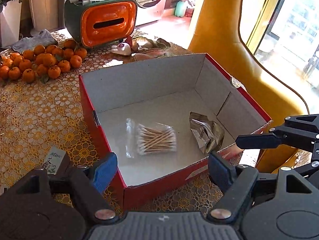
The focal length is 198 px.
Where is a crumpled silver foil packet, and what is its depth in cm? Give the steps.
Position in the image: (204, 135)
Endpoints: (193, 135), (218, 123)
Size in the image = √((218 - 193)² + (135 - 123)²) = 28 px
True size ≈ 5.5 cm
Distance from the camera = focal length × true size / size in the image = 198 × 5.5 / 28 = 38.9 cm
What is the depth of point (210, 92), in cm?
44.6
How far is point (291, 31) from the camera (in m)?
1.854
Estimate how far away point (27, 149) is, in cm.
29.9
